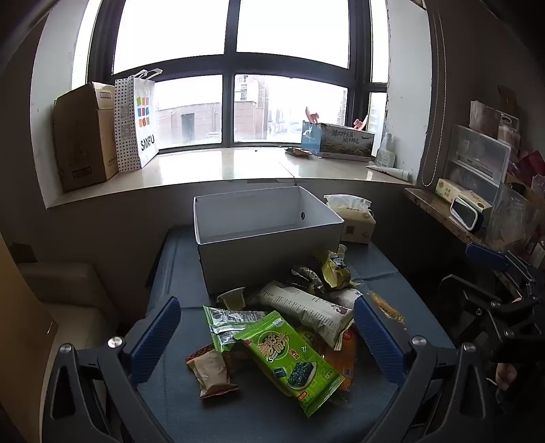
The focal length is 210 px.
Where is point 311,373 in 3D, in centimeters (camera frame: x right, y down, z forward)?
(5.6, 17.7, 22.6)

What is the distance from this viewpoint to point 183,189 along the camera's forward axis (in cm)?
54.3

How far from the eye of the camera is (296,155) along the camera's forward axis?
87.4 cm

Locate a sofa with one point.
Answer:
[64, 290]

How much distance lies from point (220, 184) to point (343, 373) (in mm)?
527

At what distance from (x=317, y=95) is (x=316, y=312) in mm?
1148

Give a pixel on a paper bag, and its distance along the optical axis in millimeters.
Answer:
[136, 123], 618 millimeters

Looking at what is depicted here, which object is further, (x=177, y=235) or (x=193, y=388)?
(x=177, y=235)

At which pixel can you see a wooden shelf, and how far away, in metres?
(439, 211), 0.532 metres

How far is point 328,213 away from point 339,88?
98.7 centimetres

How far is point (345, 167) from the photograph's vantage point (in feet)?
2.561

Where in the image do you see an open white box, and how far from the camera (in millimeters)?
(265, 239), 361 millimeters

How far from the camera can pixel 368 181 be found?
0.655 m

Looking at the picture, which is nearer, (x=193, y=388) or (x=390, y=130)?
(x=193, y=388)

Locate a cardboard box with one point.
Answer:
(85, 136)

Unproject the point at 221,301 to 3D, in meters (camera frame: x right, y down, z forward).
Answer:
(-0.076, 0.105, 0.323)

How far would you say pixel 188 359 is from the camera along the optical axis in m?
0.264

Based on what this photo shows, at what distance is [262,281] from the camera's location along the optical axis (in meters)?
0.417

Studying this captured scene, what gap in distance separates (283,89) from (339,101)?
13.72 inches

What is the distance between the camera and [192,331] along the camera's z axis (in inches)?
12.33

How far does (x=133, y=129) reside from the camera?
606 mm

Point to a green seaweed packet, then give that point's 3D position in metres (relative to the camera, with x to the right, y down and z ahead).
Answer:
(292, 358), at (0.031, 0.159, 0.239)

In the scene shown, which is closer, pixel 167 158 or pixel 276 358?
pixel 276 358
